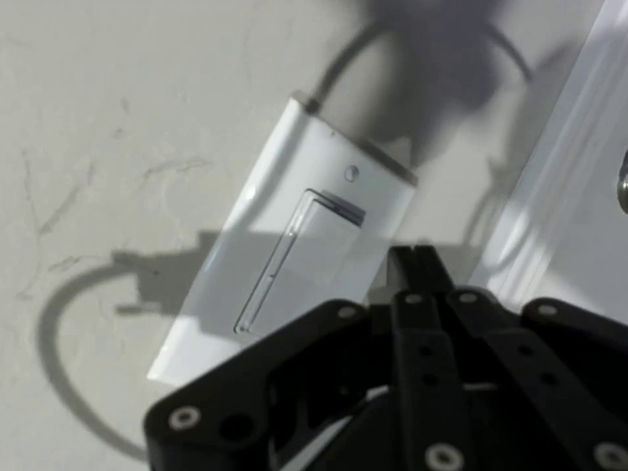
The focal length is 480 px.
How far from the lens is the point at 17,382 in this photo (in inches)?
6.55

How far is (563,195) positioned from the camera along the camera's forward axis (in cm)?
28.4

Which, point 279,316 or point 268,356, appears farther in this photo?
point 279,316

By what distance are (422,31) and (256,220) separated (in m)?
0.12

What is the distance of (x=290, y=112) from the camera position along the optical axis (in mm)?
191

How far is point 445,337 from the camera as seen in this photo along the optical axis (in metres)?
0.10

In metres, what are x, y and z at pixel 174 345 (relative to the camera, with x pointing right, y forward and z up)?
(-0.054, 0.189, -0.043)

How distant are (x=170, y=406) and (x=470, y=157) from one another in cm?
20.6

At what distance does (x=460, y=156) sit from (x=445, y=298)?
133 mm

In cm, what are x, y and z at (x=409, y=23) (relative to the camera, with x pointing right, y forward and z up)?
(4.3, 21.3, 9.5)

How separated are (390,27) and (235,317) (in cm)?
14.0

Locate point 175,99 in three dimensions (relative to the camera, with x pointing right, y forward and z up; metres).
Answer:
(-0.049, 0.171, 0.048)

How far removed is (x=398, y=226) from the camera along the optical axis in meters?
0.23

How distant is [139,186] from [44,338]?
0.201 feet

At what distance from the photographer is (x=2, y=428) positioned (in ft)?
0.55

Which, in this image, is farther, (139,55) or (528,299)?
(528,299)

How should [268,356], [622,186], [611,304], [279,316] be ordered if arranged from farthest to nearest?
[611,304], [622,186], [279,316], [268,356]

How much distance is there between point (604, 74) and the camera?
27.1 centimetres

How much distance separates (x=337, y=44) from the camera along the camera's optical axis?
0.648 feet

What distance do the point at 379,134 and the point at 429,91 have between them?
0.04 meters

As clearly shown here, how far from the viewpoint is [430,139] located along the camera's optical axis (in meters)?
0.23

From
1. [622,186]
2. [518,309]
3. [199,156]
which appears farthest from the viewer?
[622,186]

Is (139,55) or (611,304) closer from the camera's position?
(139,55)
